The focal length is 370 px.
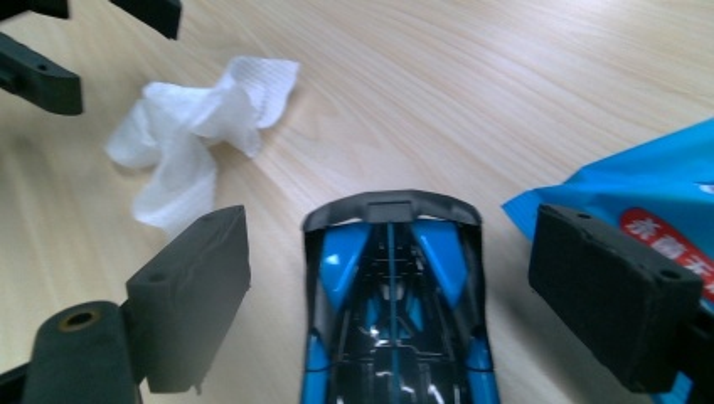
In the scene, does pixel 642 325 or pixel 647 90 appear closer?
pixel 642 325

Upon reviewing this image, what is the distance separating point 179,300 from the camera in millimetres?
64

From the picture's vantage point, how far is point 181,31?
12.29 inches

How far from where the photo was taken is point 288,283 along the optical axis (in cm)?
16.5

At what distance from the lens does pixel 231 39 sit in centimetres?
29.4

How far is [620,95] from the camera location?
8.09 inches

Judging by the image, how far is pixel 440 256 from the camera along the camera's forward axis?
132 mm

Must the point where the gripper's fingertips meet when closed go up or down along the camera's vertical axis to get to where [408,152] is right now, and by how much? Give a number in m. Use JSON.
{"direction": "up", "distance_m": 0.033}

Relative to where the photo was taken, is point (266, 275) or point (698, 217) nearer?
point (698, 217)

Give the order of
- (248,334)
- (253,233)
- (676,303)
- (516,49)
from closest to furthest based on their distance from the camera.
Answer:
(676,303) < (248,334) < (253,233) < (516,49)

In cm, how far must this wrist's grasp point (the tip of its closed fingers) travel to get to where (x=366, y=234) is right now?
3.0

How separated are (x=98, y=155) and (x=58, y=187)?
2.9 cm

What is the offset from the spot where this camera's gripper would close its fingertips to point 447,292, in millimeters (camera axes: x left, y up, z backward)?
(-22, -24, -12)

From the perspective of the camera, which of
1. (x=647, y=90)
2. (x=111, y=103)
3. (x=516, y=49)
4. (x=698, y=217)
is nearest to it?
(x=698, y=217)

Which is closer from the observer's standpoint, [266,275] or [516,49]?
[266,275]

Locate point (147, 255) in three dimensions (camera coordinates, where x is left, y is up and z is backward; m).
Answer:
(0.105, -0.027, -0.183)

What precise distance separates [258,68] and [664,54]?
0.25 metres

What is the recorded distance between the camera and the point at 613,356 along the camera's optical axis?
70 millimetres

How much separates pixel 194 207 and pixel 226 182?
0.092 ft

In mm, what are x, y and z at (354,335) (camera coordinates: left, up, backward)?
(1, -44, -119)

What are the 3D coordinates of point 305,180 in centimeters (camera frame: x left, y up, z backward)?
(2.7, 1.1, -19.8)

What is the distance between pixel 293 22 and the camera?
296 mm

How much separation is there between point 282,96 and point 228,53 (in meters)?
0.09

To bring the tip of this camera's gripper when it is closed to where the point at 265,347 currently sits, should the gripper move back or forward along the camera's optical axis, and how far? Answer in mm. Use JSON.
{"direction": "forward", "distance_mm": 37}

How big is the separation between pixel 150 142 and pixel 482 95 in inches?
7.57

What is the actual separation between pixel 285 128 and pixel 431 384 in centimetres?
16.7

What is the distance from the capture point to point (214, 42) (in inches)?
11.56
